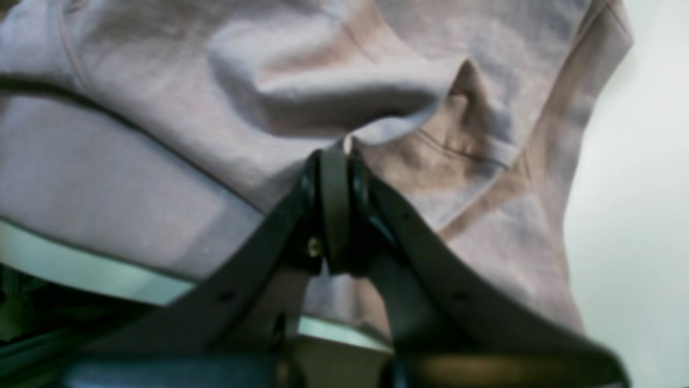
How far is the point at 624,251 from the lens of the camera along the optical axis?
12.9cm

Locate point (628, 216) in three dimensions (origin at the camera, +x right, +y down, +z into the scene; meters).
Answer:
(0.126, 0.010, 0.130)

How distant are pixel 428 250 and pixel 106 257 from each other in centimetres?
13.8

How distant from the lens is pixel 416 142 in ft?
0.390

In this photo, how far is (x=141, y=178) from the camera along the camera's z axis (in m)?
0.126

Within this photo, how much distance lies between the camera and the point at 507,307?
5.5cm

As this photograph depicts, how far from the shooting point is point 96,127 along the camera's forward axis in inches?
5.09

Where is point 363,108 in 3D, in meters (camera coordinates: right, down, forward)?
(0.007, -0.035, 0.121)

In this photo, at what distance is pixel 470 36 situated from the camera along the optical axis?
0.126 metres

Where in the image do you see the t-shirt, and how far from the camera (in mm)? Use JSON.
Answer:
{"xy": [135, 162], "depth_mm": 127}

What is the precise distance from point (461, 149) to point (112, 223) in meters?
0.150

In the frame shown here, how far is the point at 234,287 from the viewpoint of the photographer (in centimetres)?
6.0

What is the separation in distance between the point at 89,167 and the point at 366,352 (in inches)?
5.63

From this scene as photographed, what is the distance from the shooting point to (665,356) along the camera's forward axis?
12.5 cm

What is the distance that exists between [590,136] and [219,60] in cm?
16.7
